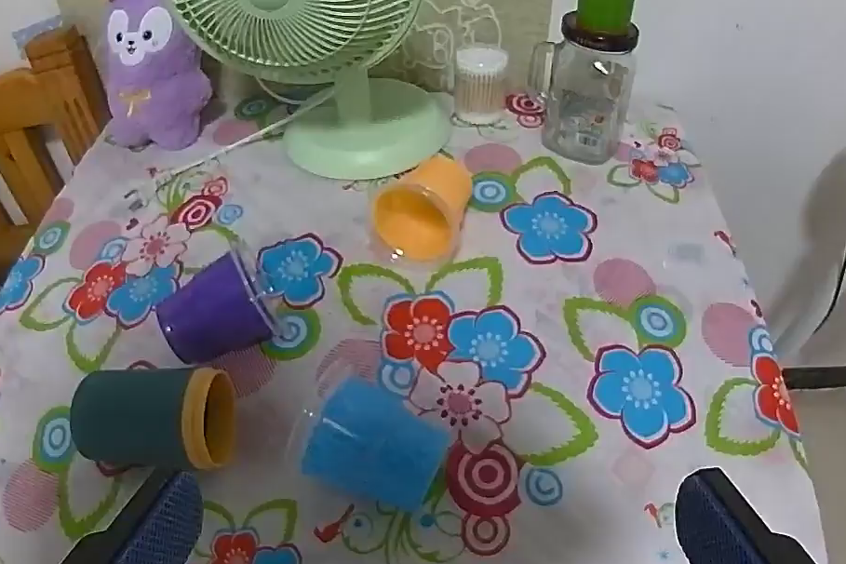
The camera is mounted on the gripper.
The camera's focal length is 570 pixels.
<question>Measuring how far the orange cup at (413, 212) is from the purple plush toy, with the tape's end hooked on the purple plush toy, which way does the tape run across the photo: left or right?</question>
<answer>right</answer>
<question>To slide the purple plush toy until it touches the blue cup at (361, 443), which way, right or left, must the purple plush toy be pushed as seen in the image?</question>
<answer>right</answer>
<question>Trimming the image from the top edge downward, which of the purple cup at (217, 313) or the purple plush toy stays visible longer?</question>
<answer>the purple cup</answer>
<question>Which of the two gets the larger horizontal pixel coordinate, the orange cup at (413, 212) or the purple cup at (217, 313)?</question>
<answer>the orange cup</answer>
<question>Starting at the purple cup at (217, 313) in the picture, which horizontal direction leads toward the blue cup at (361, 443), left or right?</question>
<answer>right</answer>
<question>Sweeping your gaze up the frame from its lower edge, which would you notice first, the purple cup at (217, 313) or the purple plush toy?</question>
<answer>the purple cup</answer>
